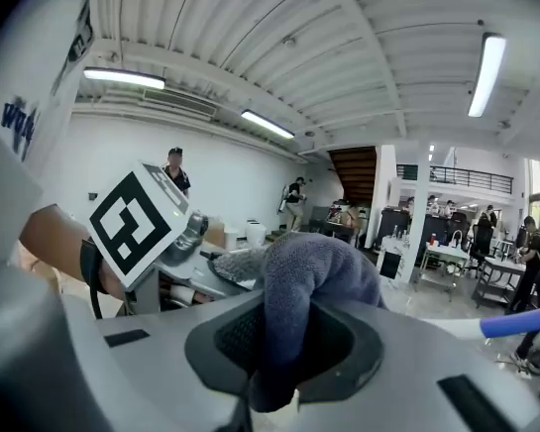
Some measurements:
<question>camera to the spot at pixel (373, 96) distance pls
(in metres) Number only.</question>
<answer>1.51</answer>
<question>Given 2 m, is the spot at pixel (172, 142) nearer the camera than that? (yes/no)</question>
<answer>No.</answer>
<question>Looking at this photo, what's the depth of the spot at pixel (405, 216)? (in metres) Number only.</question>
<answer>2.19</answer>
